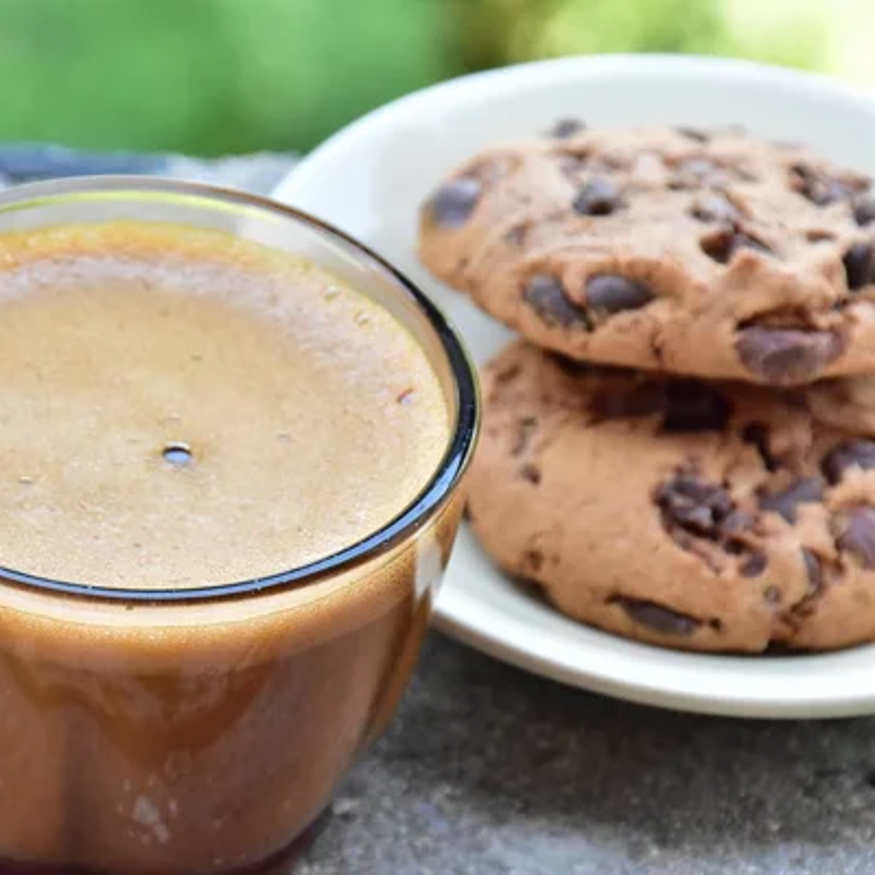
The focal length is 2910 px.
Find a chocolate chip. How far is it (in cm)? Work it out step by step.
Position in the image: (786, 353)
Opposite edges: (736, 351), (838, 353)
Apparent size = sqrt((838 - 736)^2 + (353 - 351)^2) = 102 px
Real size ≈ 1.3 cm
Distance from the camera = focal length * real size / apparent size = 2910 * 1.3 / 102 = 37.1 cm
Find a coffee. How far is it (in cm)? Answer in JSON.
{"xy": [134, 407], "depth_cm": 34.7}
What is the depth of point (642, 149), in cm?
41.0
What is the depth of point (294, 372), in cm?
35.6
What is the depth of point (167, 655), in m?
0.319
